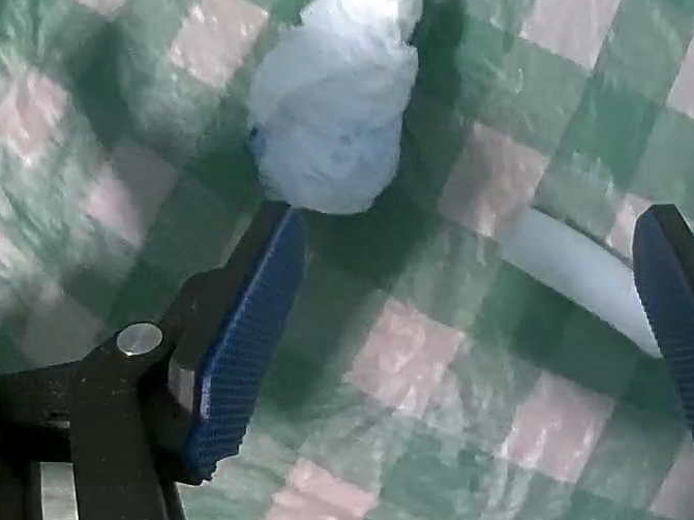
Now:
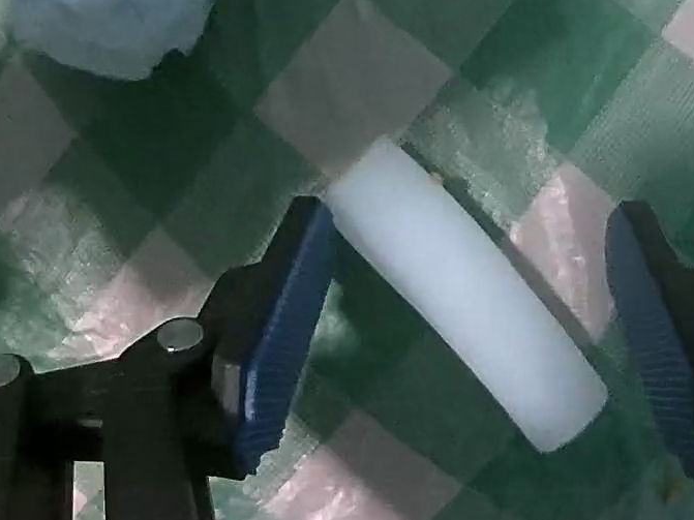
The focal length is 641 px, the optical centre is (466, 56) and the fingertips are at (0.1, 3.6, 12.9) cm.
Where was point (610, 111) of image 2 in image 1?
[646, 157]
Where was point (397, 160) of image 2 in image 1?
[535, 216]
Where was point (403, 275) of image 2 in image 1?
[558, 280]
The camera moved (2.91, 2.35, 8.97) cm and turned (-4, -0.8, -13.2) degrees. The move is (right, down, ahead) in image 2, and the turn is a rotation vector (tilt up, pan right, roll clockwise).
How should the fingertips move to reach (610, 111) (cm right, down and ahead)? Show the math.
In image 1: (646, 157)
Lens distortion: too large to triangulate
Estimated depth ≈ 13.6 cm
Right of the camera = (x - centre x) * depth / focal length = (610 - 466) * 13.6 / 641 = 3.1 cm
Down from the camera = (y - centre y) * depth / focal length = (111 - 56) * 13.6 / 641 = 1.2 cm
From the fingertips = (right, down, depth) - fingertips = (3.1, 1.2, 13.6) - (0.1, 3.6, 12.9) = (3.0, -2.4, 0.7) cm
Between the fingers? no
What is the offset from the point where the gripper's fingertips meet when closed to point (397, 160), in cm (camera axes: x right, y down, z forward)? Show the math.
In image 1: (535, 216)
Lens distortion: small
With the camera's turn undone = (535, 216) rotated by (4, 0.8, 13.2) degrees = (510, 182)
Disparity in x = 510 - 397 = 113 px
Pixels from centre = 510 - 466 = 44 px
Depth = (focal length * move right - pixels from centre * move ahead) / disparity = (641 * 2.91 - 44 * 8.97) / 113 = (1865.31 - 394.68) / 113 = 1470.63 / 113 = 13.0 cm
Right of the camera = (x - centre x) * depth / focal length = (397 - 466) * 13.0 / 641 = -1.4 cm
Down from the camera = (y - centre y) * depth / focal length = (160 - 56) * 13.0 / 641 = 2.1 cm
From the fingertips = (right, down, depth) - fingertips = (-1.4, 2.1, 13.0) - (0.1, 3.6, 12.9) = (-1.5, -1.5, 0.1) cm
Between the fingers? maybe
